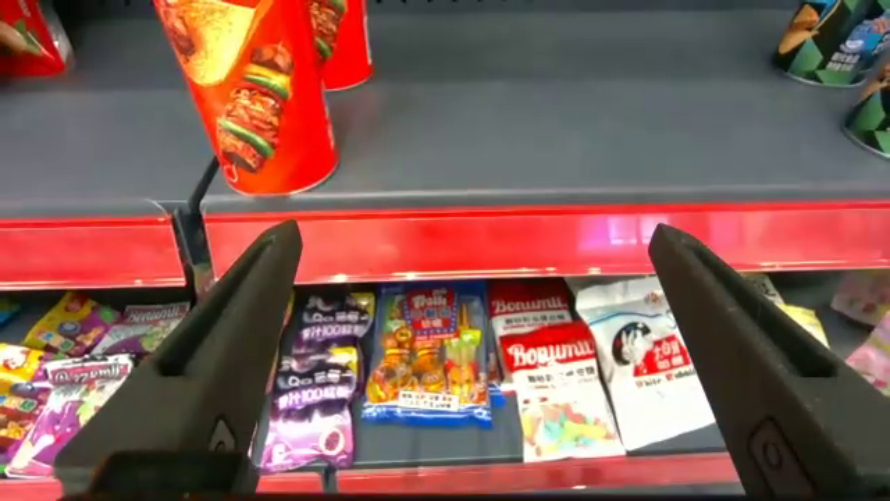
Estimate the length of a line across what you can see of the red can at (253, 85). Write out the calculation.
Real size ≈ 6.5 cm
Endpoints: (198, 107), (317, 61)
Apparent size = sqrt((317 - 198)^2 + (107 - 61)^2) = 128 px
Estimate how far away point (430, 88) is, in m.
0.345
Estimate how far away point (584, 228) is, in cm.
25.3
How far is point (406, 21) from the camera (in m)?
0.442
